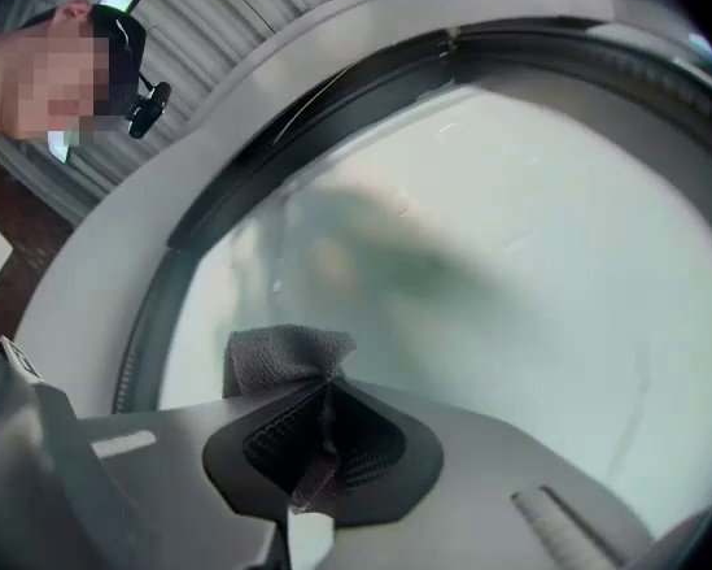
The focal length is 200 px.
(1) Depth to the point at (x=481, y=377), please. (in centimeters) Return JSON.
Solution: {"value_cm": 8.5}
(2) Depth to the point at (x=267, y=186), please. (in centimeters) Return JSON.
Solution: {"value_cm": 37.2}
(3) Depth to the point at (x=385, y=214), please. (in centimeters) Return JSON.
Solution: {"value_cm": 17.4}
